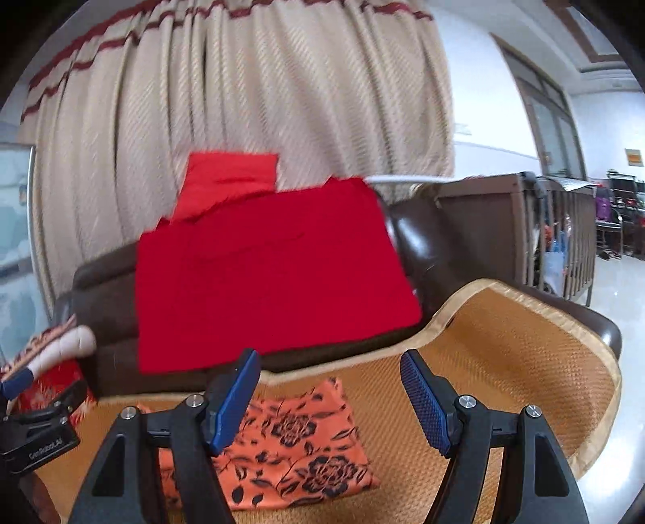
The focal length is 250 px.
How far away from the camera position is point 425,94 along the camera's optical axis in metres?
1.103

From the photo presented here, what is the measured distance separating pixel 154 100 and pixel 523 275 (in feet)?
5.816

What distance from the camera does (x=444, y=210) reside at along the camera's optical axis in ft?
3.274

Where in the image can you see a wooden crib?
[564,234]

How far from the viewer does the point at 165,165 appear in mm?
850

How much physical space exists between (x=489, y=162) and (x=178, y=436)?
212.1 centimetres

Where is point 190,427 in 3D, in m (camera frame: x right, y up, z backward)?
(-0.048, -0.052, -0.068)

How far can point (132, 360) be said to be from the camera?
608 mm

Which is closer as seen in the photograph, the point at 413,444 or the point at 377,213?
the point at 413,444

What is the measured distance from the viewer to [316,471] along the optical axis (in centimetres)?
29.5

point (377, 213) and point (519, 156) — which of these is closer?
point (377, 213)

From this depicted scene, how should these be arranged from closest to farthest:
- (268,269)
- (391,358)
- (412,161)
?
(391,358) < (268,269) < (412,161)

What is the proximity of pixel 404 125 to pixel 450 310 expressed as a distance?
102.4cm

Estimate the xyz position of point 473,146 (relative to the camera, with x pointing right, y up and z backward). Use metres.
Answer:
(1.049, 0.965, -1.353)

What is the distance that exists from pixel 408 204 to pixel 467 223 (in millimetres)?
272

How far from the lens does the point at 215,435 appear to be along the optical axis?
0.229 ft

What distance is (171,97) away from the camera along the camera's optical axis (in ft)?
2.479

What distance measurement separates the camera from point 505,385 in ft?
1.296
